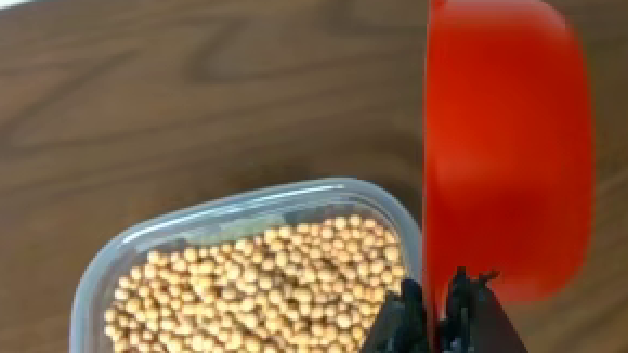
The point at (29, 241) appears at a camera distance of 0.439 m.
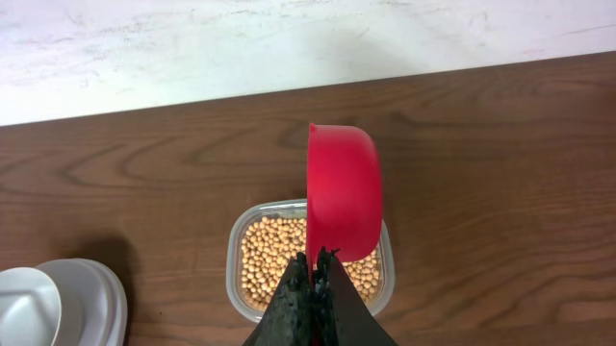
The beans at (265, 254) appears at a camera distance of 0.323 m.
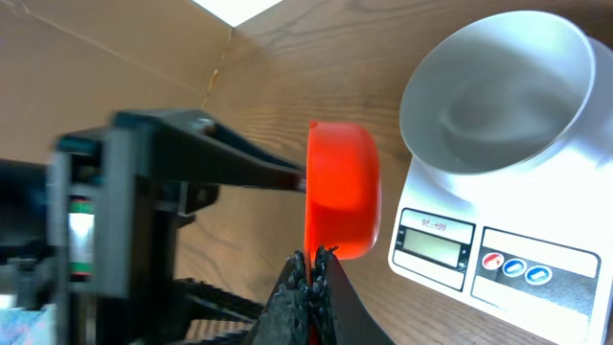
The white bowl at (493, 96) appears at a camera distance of 0.245 m.
